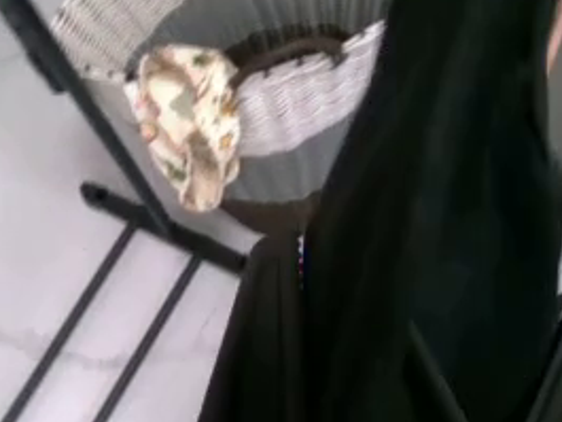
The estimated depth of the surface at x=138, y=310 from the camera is 1161 mm.
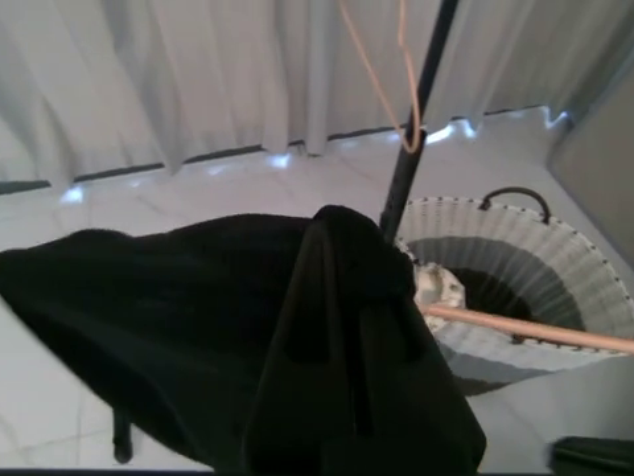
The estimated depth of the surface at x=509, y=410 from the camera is 1166 mm.
